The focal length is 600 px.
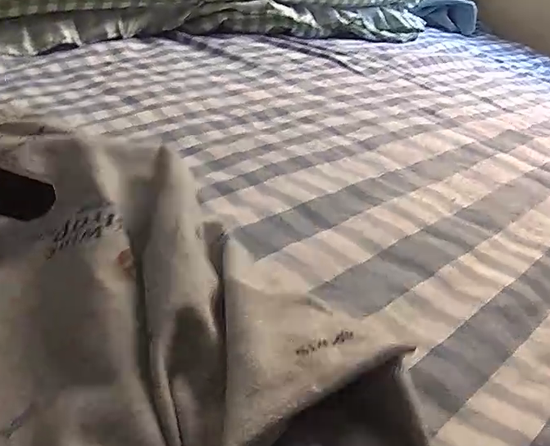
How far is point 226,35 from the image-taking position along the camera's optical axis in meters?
0.780

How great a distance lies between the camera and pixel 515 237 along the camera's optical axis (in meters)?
0.373

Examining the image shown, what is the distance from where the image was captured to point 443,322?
27.8cm

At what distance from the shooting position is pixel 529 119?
665 millimetres

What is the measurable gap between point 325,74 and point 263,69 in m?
0.071

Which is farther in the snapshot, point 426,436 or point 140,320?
point 140,320

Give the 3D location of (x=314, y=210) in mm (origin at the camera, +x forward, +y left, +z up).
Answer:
(358, -23, 7)

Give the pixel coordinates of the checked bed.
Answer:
(502,259)

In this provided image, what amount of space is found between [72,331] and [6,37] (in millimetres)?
543

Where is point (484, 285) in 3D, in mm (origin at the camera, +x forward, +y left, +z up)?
(314, -112, -30)

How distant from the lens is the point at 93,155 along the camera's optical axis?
0.260 m

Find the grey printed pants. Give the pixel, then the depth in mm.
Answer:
[18, 358], 200 mm

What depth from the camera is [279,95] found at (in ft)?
1.876

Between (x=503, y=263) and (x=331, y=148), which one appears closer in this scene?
(x=503, y=263)

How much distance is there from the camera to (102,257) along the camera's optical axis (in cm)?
22.3

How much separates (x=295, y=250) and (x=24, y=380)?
16.0 centimetres

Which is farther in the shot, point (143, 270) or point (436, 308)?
point (436, 308)

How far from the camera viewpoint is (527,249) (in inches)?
14.23

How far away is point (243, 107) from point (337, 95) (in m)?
0.121
